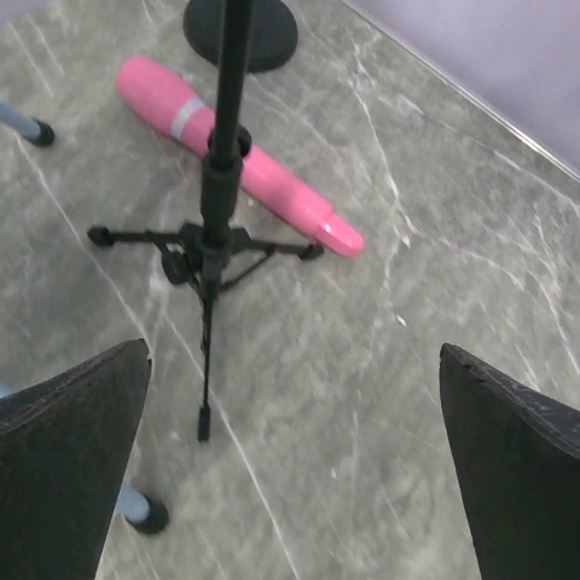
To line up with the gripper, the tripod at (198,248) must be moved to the right in this image.
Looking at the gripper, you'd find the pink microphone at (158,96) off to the left in this shot.
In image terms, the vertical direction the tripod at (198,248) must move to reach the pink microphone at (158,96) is up.
